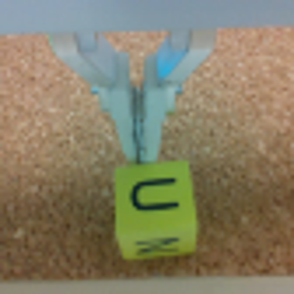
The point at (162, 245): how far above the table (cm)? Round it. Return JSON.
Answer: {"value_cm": 2}
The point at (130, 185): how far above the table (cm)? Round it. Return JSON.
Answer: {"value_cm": 4}
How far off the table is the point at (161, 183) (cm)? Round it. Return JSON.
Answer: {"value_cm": 4}
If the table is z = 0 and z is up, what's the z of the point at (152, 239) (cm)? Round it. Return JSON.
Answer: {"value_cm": 3}
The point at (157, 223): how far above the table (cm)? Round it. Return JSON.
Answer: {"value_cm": 4}
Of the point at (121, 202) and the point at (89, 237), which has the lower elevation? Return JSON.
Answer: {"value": "point at (89, 237)"}
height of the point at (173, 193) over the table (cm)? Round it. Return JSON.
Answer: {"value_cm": 4}
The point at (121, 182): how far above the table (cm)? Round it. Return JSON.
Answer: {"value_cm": 4}
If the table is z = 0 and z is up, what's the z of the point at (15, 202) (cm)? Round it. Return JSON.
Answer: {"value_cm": 0}
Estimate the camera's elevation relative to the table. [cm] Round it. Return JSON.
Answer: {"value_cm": 19}
